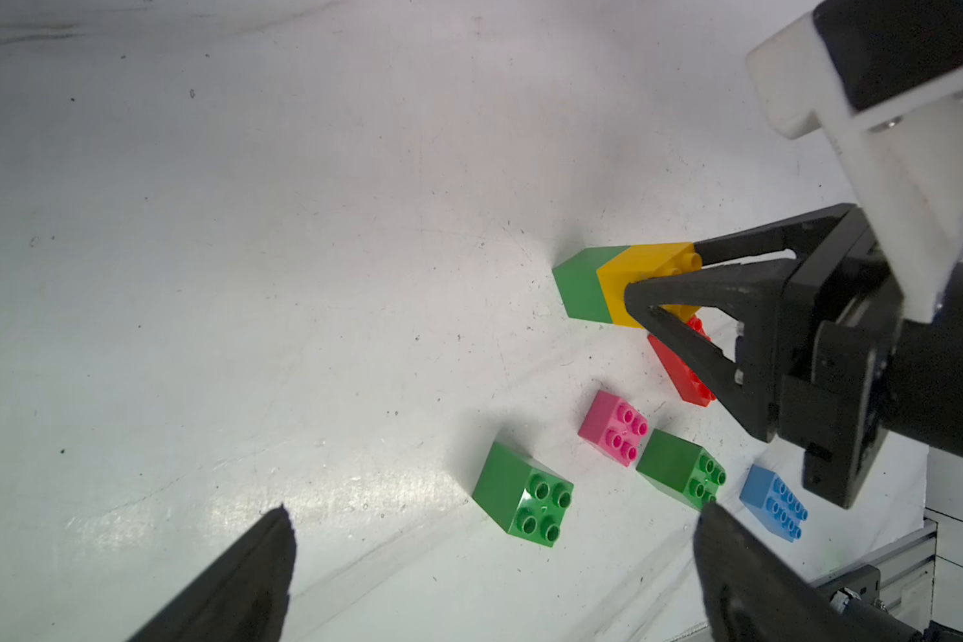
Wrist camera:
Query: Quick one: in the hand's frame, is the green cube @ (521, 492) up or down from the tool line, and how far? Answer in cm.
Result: The TCP, moving up or down in the end effector's frame to center on the green cube @ (521, 492), needs to go 9.8 cm down.
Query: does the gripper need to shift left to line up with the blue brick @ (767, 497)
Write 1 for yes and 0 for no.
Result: 0
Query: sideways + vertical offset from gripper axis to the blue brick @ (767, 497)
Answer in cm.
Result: Move the gripper 23.7 cm right and 22.3 cm down.
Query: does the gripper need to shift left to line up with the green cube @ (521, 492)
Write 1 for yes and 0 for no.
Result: 0
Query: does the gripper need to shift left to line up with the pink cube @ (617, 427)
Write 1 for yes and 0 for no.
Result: 0
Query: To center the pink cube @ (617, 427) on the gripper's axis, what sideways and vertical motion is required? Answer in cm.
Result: To center the pink cube @ (617, 427) on the tool axis, the gripper moves 8.7 cm right and 11.2 cm down.
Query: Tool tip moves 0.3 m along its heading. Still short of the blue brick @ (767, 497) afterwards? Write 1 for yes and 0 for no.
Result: 0
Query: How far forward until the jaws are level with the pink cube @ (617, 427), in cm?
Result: Close to 14.0 cm.
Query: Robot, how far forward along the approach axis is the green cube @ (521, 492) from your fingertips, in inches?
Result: Approx. 3.3 in.
